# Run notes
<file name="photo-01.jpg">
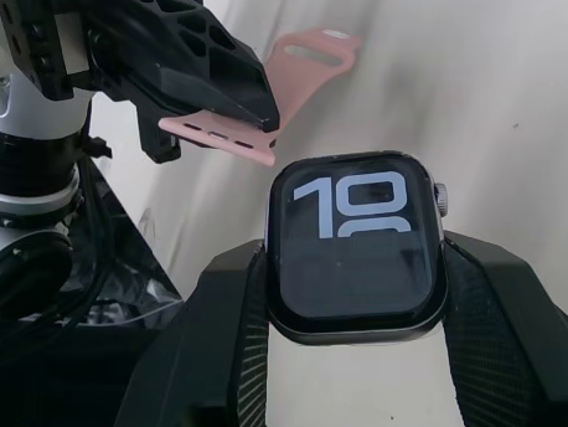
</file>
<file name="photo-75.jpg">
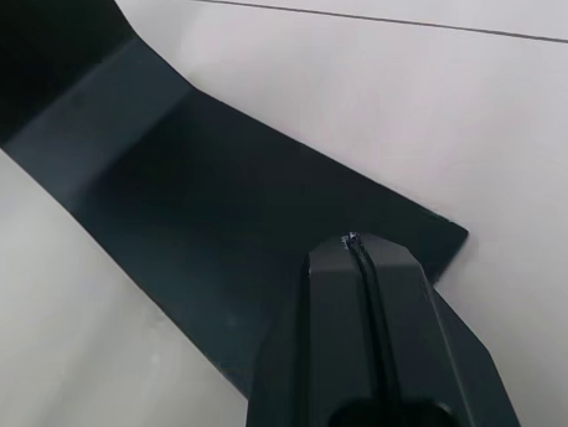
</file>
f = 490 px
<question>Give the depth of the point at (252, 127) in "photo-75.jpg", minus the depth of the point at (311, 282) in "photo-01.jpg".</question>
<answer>4.8 centimetres.</answer>
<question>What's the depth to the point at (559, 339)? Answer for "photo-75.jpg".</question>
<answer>8.9 centimetres.</answer>
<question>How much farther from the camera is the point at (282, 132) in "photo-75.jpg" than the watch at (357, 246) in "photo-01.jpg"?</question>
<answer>4.6 centimetres.</answer>
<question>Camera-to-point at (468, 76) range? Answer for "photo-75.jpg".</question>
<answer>13.0 centimetres.</answer>
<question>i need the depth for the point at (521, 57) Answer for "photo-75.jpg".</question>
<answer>12.8 centimetres.</answer>
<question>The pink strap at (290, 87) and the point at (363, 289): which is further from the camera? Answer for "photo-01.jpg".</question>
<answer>The pink strap at (290, 87).</answer>
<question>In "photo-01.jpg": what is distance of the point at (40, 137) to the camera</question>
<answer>25.3 centimetres.</answer>
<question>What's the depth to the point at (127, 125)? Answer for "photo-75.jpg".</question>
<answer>13.9 centimetres.</answer>
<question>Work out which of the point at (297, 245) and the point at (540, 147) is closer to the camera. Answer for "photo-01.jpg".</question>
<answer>The point at (297, 245).</answer>
